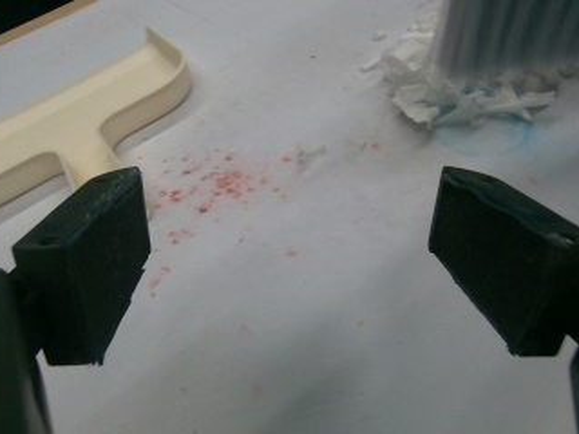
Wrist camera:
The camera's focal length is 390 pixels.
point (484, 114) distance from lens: 0.204 m
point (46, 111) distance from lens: 0.271 m
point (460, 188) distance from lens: 0.089 m
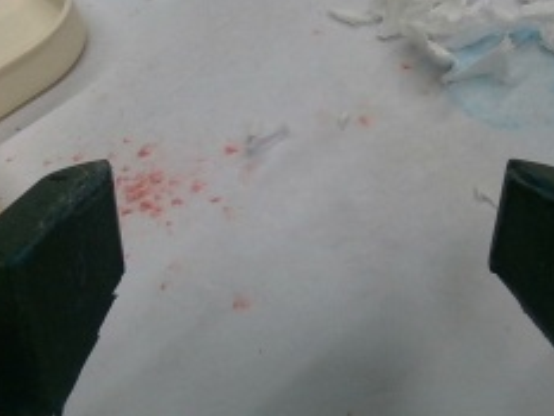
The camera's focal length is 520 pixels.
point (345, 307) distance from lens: 0.135 m
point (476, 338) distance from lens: 0.124 m
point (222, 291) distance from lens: 0.145 m
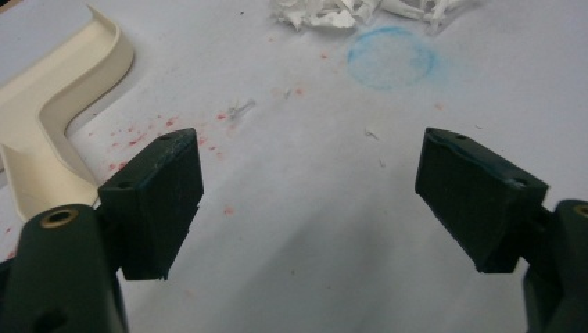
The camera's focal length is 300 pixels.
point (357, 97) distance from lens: 0.154 m
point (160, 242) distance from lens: 0.076 m
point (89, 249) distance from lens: 0.058 m
